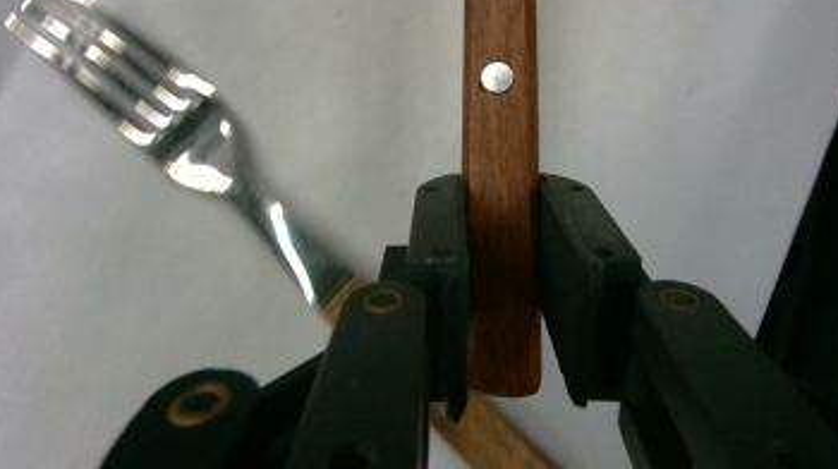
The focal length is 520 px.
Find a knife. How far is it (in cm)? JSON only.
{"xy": [501, 135], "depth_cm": 8.7}
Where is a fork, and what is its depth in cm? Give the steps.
Location: (175, 120)
Endpoints: (161, 166), (220, 100)
Apparent size = √((220 - 161)² + (166 - 100)²) = 89 px
Physical size ≈ 2.4 cm
Depth = focal length · physical size / apparent size = 520 · 2.4 / 89 = 14.0 cm
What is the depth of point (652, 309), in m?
0.062
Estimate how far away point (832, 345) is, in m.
0.181
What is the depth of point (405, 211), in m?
0.143
